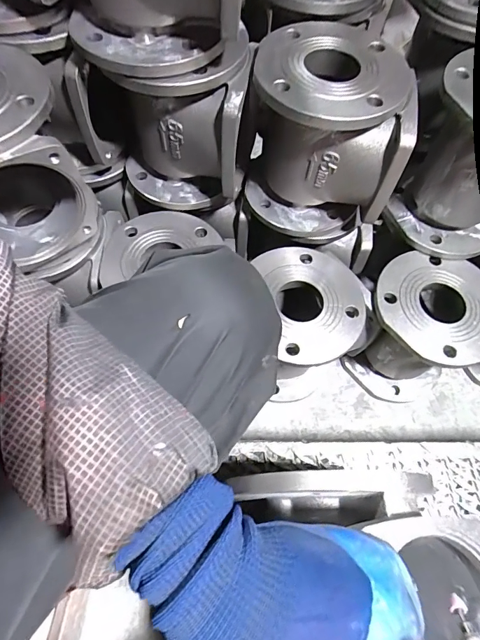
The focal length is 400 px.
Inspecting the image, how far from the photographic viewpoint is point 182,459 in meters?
0.191

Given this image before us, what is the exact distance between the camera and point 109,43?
42.0 cm

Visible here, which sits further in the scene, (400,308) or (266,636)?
(400,308)

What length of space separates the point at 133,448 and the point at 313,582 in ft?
0.333

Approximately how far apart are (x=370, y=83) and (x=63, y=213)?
403 millimetres

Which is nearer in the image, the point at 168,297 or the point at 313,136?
the point at 168,297

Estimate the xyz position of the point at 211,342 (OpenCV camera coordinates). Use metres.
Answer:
(-0.019, 0.015, 0.263)

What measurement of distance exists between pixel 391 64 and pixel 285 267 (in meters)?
0.265

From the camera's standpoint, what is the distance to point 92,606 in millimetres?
542

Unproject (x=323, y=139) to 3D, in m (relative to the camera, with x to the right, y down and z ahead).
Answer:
(0.098, -0.212, 0.465)

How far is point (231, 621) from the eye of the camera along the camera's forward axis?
0.165m

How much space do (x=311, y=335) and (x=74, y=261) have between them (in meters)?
0.344

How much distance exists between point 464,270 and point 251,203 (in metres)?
0.323

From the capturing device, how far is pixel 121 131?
22.53 inches

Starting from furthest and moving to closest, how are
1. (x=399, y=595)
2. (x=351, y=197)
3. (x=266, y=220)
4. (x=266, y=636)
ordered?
(x=266, y=220)
(x=351, y=197)
(x=399, y=595)
(x=266, y=636)

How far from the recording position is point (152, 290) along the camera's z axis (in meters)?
0.273

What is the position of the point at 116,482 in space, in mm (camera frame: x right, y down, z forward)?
(-52, 68, 167)

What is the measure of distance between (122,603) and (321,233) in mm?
589

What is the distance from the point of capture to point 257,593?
0.568 ft

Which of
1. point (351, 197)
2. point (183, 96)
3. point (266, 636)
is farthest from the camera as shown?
point (351, 197)

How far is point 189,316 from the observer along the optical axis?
26.0 cm

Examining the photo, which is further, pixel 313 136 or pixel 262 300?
pixel 313 136

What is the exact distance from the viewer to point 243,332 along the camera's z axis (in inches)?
10.73
